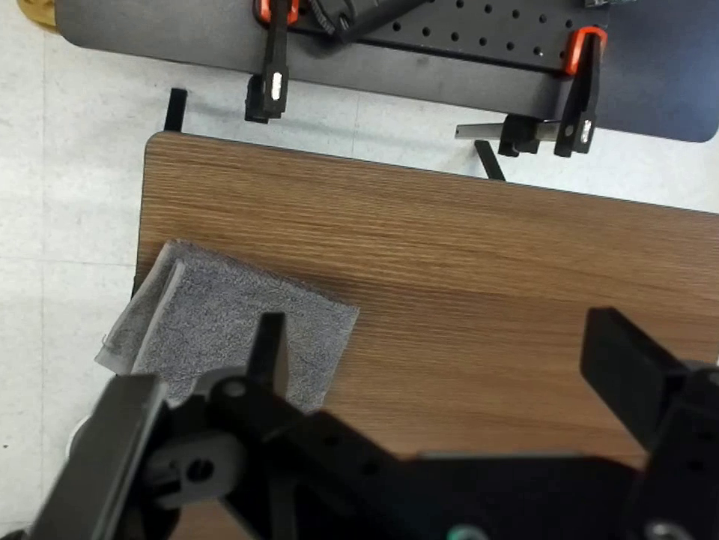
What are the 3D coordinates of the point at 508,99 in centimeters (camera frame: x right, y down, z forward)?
(12.5, -14.4, 46.8)

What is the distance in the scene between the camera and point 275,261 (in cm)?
48.1

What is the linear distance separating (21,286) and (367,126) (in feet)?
2.519

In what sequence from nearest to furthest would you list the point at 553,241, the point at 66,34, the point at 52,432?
the point at 66,34 < the point at 553,241 < the point at 52,432

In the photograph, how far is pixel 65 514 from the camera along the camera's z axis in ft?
0.261

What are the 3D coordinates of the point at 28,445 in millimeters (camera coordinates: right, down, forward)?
(-715, 378, 1168)

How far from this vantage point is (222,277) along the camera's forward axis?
17.61 inches

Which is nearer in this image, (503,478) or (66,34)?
(503,478)

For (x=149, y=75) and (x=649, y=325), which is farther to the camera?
(x=149, y=75)

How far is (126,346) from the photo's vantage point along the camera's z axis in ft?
1.535

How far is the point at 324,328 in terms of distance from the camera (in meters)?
0.473

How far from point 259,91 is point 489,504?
1.371 ft

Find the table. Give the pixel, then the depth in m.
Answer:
(502,239), 0.521 m

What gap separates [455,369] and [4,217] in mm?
942

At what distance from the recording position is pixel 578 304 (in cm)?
55.6

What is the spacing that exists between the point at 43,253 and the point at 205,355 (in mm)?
790

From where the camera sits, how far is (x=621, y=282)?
55.9 cm

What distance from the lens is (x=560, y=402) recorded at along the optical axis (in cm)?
58.3
